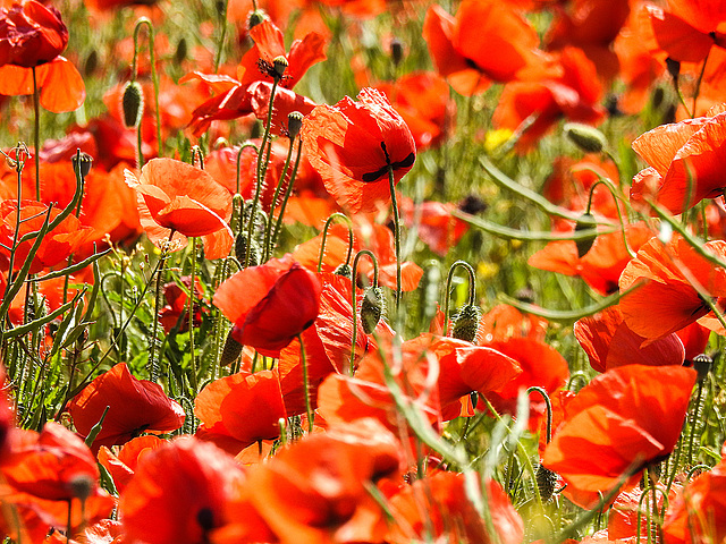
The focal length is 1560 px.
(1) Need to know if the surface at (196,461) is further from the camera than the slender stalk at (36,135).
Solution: no
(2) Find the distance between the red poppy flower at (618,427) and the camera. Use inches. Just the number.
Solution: 21
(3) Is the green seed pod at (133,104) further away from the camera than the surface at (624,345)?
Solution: yes
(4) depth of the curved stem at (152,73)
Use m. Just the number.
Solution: 0.81
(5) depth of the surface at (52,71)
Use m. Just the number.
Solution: 0.77
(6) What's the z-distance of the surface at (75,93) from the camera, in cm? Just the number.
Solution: 77
